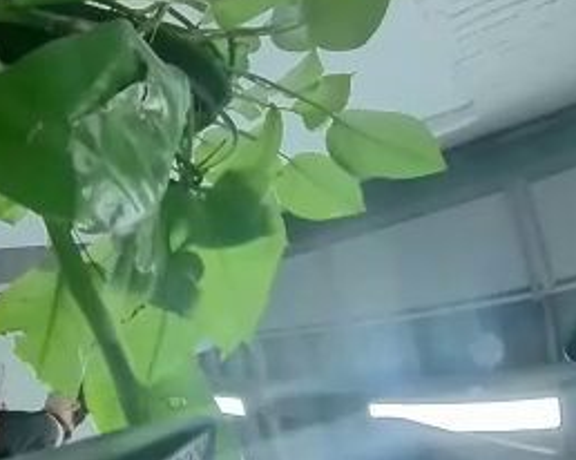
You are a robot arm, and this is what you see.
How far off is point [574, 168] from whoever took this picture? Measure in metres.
1.43
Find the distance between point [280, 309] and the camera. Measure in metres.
2.60
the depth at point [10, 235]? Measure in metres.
1.56
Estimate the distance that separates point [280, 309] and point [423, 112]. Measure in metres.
1.78
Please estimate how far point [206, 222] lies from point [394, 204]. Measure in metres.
2.22
